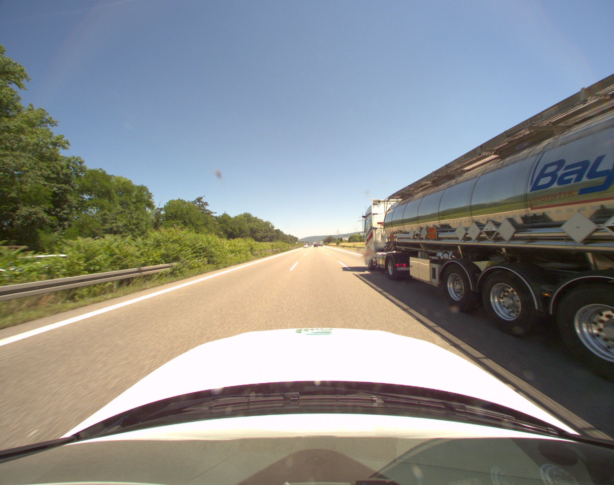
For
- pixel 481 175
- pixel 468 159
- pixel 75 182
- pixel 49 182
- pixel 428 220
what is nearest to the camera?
pixel 481 175

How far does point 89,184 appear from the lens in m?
38.5

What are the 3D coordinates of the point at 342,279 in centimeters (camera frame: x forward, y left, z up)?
(962, -130, -160)

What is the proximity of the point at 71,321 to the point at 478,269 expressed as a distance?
8.44 m

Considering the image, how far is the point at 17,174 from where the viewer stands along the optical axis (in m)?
21.9

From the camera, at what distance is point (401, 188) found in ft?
29.2

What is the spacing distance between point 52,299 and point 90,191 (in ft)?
157

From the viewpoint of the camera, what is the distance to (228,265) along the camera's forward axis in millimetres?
15680

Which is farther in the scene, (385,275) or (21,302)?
(385,275)

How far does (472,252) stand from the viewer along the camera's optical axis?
200 inches

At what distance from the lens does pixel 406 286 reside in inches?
315

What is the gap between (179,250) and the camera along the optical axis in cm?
1105

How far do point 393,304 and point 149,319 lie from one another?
550 cm

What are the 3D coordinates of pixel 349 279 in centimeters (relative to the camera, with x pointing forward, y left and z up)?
(965, -161, -160)

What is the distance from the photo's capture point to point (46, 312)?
17.1 feet

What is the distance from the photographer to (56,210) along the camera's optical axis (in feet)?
94.1

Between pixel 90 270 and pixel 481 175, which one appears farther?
pixel 90 270

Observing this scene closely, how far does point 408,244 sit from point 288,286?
16.9ft

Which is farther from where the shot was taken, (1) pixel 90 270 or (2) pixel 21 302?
(1) pixel 90 270

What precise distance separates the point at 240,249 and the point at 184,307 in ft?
46.4

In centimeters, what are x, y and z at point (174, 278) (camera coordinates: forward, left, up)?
(1006, 600, -161)

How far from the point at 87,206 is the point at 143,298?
46.6 meters

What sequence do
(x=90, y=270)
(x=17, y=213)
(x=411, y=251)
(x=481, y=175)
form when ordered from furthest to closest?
(x=17, y=213) > (x=411, y=251) > (x=90, y=270) > (x=481, y=175)
